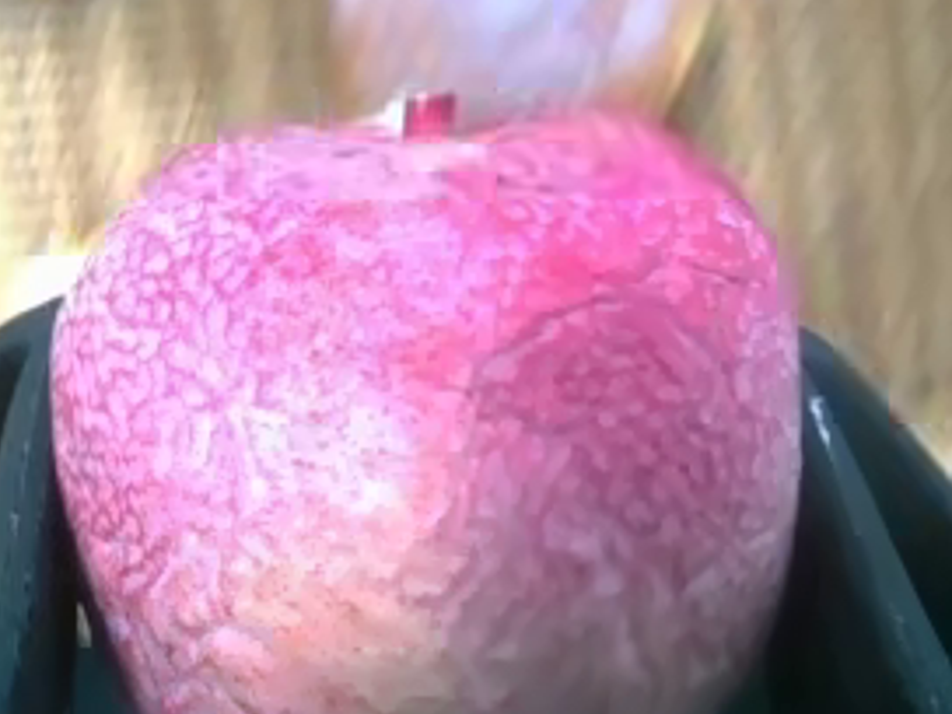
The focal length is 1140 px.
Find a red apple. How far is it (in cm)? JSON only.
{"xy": [425, 393], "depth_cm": 8.0}
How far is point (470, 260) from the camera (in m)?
0.08
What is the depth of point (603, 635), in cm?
8.4
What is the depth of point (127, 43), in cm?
24.1
